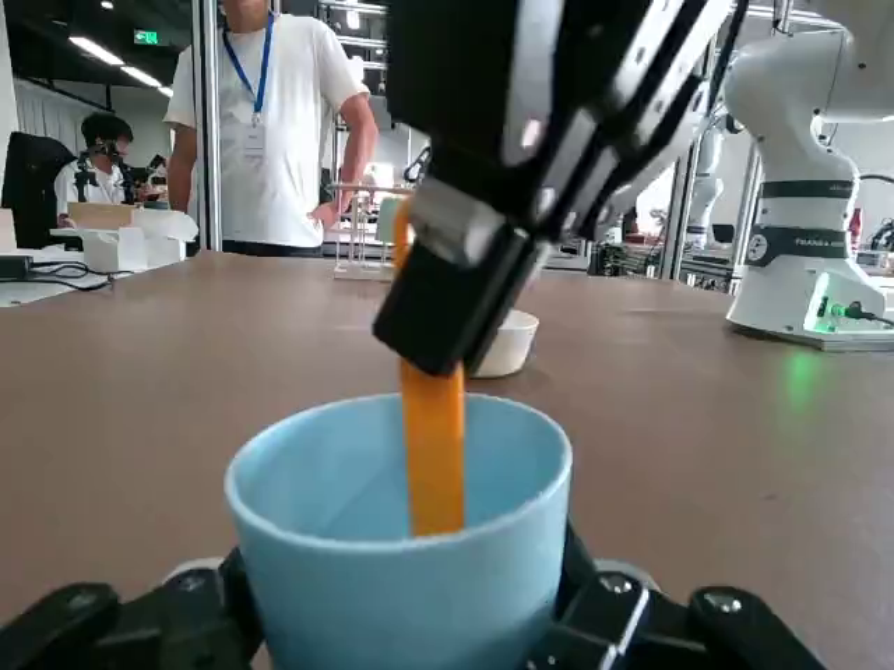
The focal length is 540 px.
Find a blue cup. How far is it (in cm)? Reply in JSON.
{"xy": [398, 559], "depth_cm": 8.3}
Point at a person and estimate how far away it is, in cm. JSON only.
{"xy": [273, 126], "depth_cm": 146.3}
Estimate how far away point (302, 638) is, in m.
0.093
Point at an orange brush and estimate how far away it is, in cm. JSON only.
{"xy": [432, 447], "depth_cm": 13.2}
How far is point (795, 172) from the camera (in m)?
0.687
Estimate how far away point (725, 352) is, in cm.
63.3
